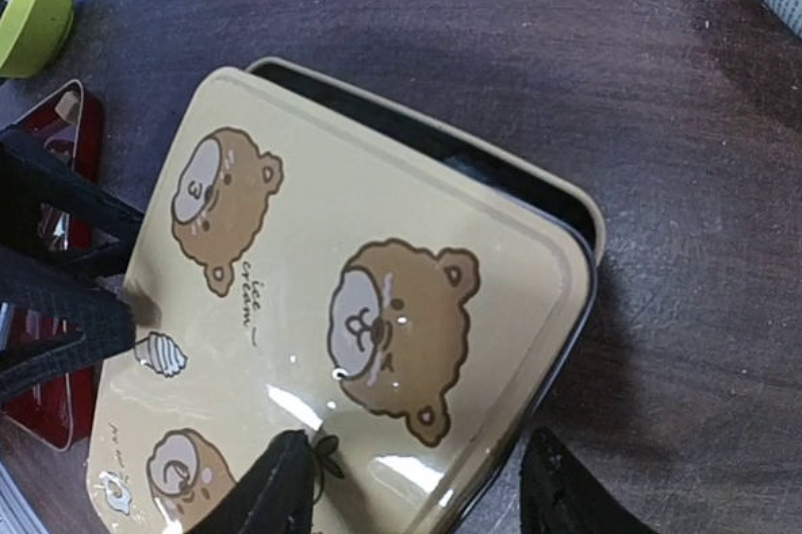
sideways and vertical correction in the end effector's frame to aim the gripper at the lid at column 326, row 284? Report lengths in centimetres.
1.9 cm to the left and 3.3 cm up.
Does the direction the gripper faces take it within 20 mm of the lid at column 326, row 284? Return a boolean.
False
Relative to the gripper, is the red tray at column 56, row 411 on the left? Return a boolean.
True
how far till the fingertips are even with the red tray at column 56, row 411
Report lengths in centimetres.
9.1 cm.
